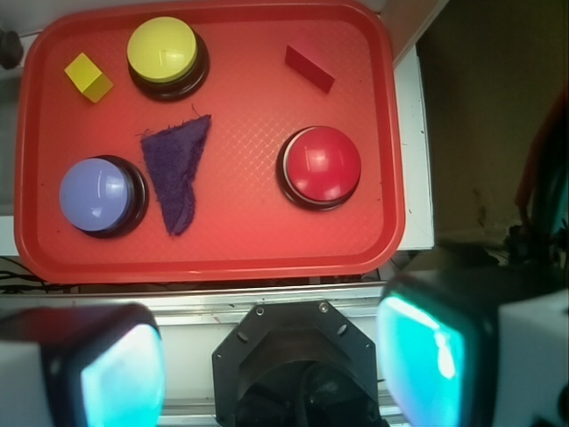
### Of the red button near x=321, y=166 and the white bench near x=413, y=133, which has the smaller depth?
In the depth comparison of the red button near x=321, y=166 and the white bench near x=413, y=133, the closer one is the red button.

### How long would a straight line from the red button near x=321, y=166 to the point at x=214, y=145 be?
The point at x=214, y=145 lies at a distance from the red button near x=321, y=166 of about 11.8 cm.

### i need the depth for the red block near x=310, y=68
Relative to the camera, the red block near x=310, y=68 sits at a depth of 30.5 cm.

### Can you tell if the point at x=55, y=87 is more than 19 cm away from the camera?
yes

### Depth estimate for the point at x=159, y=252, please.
The z-distance from the camera to the point at x=159, y=252 is 30.1 cm.

